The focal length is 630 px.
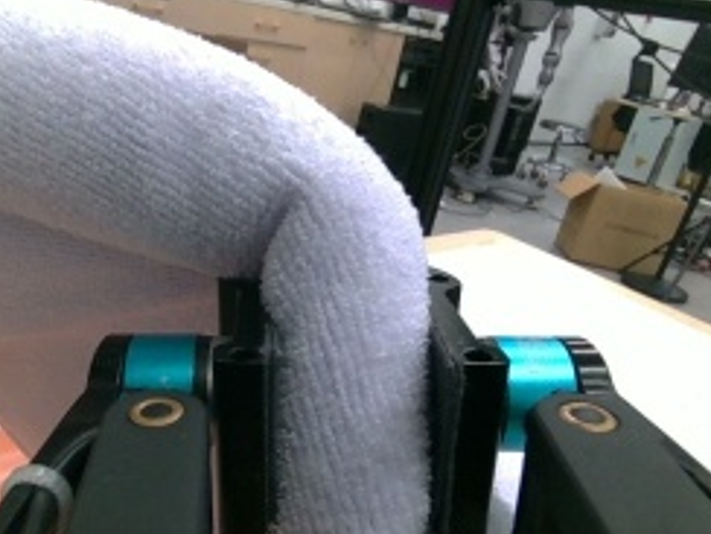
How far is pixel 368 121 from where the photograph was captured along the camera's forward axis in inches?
133.25

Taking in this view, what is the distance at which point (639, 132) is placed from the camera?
414.2cm

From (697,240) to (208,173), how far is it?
3386 millimetres

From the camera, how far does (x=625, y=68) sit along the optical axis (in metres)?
4.67

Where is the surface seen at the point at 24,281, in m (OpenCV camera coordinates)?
(-0.052, 0.002, 0.093)

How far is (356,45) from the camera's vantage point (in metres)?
3.44

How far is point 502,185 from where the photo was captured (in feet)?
13.20

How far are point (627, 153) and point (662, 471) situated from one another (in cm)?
453.2

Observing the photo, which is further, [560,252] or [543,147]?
[543,147]

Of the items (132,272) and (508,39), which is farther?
(508,39)

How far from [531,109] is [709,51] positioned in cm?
108.6

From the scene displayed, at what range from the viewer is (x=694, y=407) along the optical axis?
0.54m

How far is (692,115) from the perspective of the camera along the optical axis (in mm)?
3774

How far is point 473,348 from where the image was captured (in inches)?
3.23

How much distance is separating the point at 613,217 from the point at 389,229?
313.7cm

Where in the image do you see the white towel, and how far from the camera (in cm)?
(91, 182), 7.9 cm

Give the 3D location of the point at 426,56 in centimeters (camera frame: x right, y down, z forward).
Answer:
(39.8, -121.9, 378.1)

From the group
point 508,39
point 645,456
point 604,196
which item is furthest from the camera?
point 508,39
